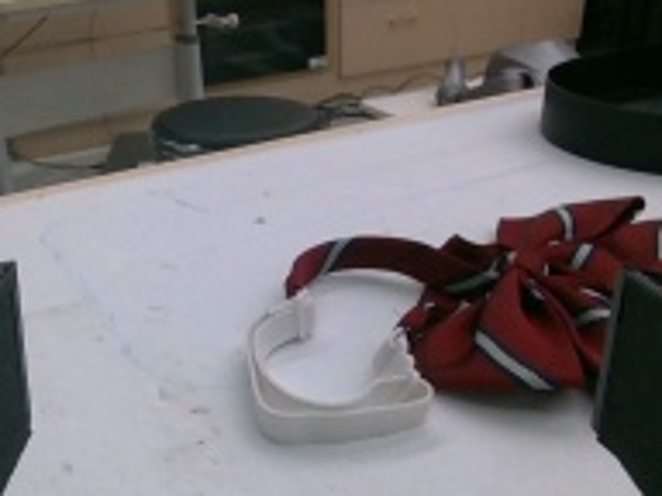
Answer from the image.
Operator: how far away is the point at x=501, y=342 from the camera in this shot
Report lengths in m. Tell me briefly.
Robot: 0.22 m or so.
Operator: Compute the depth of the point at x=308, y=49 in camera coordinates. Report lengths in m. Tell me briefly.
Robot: 2.95 m.
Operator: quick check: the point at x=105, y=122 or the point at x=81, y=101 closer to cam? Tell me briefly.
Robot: Looks like the point at x=81, y=101.
